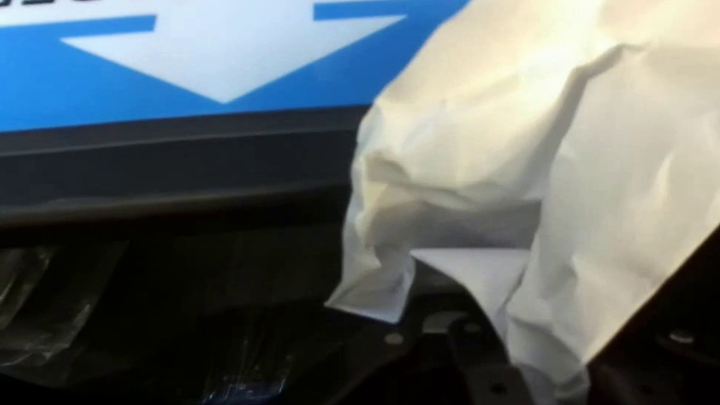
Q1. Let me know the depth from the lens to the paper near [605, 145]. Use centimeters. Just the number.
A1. 11.0

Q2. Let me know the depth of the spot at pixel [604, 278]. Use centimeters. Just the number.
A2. 10.8

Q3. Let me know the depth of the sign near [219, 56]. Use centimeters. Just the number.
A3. 15.6

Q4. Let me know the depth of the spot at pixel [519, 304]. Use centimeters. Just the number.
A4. 11.7

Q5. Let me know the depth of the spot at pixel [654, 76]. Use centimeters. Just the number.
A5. 10.8

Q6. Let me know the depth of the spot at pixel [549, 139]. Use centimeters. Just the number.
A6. 11.7

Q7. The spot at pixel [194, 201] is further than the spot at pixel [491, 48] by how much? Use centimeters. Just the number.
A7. 2.6

